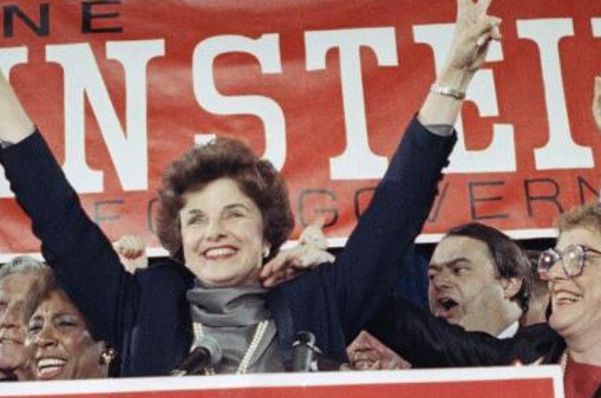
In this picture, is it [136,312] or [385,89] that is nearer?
[136,312]

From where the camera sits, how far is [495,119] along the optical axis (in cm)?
341

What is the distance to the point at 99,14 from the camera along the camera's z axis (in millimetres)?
3505

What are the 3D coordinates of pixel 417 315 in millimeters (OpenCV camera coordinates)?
(221, 220, 2465)

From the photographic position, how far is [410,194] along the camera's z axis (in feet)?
7.09

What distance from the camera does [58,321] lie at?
273 centimetres

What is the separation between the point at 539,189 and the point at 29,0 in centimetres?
146

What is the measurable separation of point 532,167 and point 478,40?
3.84 ft

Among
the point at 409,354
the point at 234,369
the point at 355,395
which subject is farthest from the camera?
the point at 409,354

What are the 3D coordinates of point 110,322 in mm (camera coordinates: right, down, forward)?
(-325, 210, 2190)

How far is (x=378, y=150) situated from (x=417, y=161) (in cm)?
123

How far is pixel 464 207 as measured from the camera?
3.31 meters

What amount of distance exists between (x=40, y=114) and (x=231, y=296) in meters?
1.42

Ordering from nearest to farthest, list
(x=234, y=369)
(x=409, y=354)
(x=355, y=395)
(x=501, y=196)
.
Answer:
(x=355, y=395) < (x=234, y=369) < (x=409, y=354) < (x=501, y=196)

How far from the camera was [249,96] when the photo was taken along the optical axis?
3.43m

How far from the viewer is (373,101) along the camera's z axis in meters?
3.43

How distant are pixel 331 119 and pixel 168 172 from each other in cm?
110

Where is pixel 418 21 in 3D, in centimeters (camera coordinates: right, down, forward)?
(32, -47, 349)

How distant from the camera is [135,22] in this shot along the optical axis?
3.50 m

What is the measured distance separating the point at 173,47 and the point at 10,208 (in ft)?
2.02

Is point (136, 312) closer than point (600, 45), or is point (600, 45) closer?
point (136, 312)

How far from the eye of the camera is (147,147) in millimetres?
3381

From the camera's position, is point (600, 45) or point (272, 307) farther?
point (600, 45)
